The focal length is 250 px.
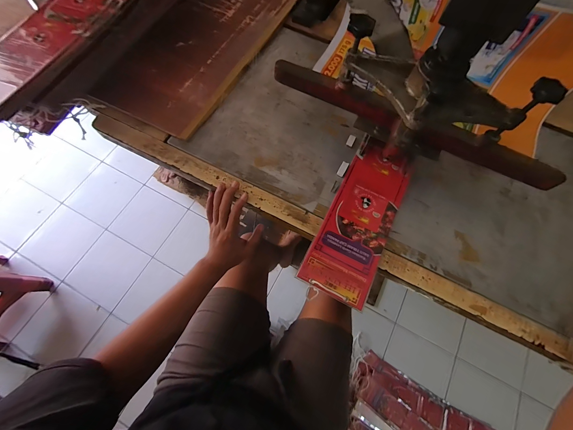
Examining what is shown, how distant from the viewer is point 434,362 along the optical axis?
118.7 cm

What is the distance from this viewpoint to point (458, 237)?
43.2cm

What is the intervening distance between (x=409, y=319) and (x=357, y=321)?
257mm

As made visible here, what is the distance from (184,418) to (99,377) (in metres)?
0.129

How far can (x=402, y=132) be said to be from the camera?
0.373m

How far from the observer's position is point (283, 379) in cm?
52.3

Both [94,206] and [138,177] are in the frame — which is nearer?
[94,206]

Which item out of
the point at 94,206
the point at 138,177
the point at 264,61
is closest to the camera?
the point at 264,61

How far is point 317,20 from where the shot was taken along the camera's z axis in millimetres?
615

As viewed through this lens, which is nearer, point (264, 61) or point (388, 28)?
point (388, 28)

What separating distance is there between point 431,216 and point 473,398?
121.4cm

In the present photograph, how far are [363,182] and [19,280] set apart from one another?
4.944ft

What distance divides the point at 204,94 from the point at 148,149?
157 mm

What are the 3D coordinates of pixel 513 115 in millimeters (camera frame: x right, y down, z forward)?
(307, -135, 341)

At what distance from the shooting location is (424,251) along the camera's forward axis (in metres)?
0.421

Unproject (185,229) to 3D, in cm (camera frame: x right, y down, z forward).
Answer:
(-56.9, 8.0, 141.3)

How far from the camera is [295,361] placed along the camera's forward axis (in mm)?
550

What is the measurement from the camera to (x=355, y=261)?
40.3cm

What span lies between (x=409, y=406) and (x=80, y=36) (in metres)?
1.552

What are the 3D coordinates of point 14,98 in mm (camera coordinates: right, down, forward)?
(-397, -170, 367)

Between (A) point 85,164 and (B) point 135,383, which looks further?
(A) point 85,164

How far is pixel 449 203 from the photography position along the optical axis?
453mm

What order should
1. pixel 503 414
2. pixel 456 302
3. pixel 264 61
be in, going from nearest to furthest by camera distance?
pixel 456 302
pixel 264 61
pixel 503 414
